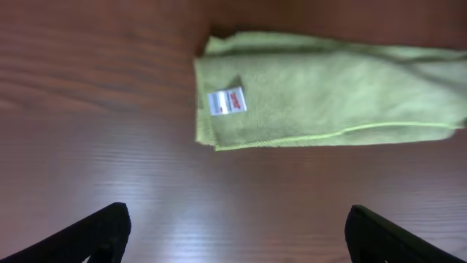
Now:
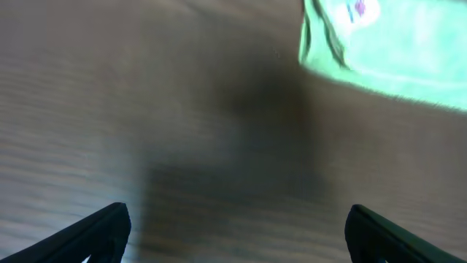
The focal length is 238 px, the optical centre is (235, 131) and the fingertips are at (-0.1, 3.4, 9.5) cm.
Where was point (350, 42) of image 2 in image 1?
[225, 126]
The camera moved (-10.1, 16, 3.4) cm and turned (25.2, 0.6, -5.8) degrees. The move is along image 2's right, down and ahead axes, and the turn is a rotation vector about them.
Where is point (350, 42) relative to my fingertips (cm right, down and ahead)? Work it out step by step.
In image 1: (225, 126)
Lens distortion: small
With the camera's turn undone = (225, 126) rotated by (-25.2, -0.6, 5.8) degrees = (216, 235)
Disparity in y = 235 - 42 = 193 px
Pixels from centre = 235 - 131 = 104 px
Depth = (focal length · move down - pixels from centre · move ahead) / disparity = (238 · 16 - 104 · 3.4) / 193 = (3808 - 353.6) / 193 = 3454.4 / 193 = 17.9 cm
Right of the camera = (x - centre x) · depth / focal length = (350 - 235) · 17.9 / 238 = 8.6 cm
Down from the camera = (y - centre y) · depth / focal length = (42 - 131) · 17.9 / 238 = -6.7 cm
From the fingertips = (right, down, depth) - fingertips = (8.6, -6.7, 17.9) - (-0.1, 3.4, 9.5) = (8.7, -10.1, 8.4) cm
Would the fingertips close on that exact spot? no
